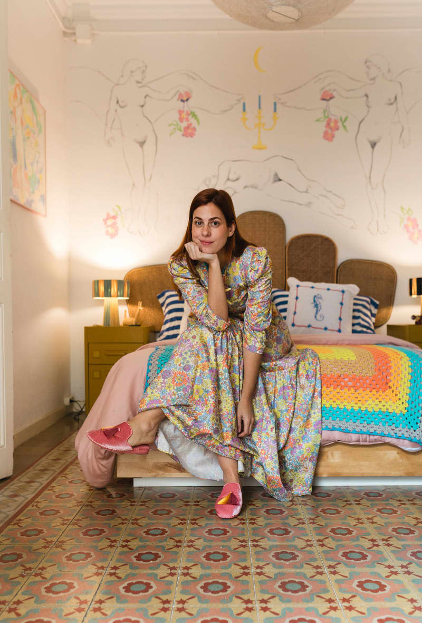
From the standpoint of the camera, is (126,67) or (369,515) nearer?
(369,515)

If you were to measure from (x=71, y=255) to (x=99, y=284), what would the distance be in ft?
1.72

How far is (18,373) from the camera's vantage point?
3.33 m

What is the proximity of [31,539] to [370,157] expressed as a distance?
368cm

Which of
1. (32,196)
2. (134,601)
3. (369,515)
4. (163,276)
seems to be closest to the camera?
(134,601)

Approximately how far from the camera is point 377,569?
1.55 m

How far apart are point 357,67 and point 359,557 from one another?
3.82 meters

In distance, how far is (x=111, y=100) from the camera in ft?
14.3

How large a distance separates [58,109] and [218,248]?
268cm

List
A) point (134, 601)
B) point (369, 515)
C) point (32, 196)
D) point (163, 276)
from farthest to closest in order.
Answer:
point (163, 276), point (32, 196), point (369, 515), point (134, 601)

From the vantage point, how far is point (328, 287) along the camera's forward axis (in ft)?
12.1

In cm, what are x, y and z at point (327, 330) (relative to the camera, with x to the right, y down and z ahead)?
(74, 12, 348)

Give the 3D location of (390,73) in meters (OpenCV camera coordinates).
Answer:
(1.41, -1.86, 4.30)

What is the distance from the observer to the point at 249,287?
2.14 metres

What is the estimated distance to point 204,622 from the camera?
4.23 feet

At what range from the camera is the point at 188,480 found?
2.35 meters

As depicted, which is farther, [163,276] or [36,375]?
[163,276]

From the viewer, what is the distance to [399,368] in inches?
91.3

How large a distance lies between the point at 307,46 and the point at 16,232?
269 cm

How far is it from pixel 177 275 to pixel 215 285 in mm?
184

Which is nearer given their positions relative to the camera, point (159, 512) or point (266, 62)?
point (159, 512)

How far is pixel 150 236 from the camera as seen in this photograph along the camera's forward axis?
4367mm

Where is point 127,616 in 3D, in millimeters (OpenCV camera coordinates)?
(-199, 728, 1314)
